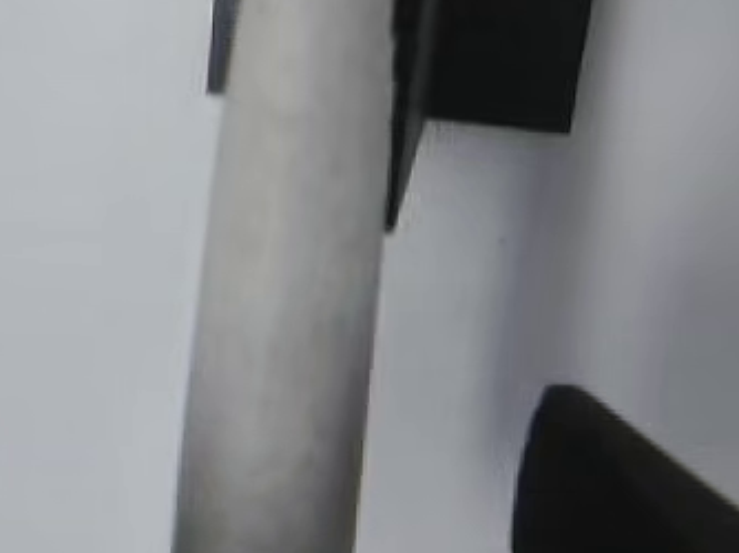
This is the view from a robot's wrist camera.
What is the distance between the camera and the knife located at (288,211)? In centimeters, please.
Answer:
10.0cm
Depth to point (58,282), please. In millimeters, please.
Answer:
259mm
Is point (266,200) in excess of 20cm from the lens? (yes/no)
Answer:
No
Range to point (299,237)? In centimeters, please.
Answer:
10.1cm
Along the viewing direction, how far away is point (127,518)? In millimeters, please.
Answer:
276mm
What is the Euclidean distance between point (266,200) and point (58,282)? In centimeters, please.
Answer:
17.2cm
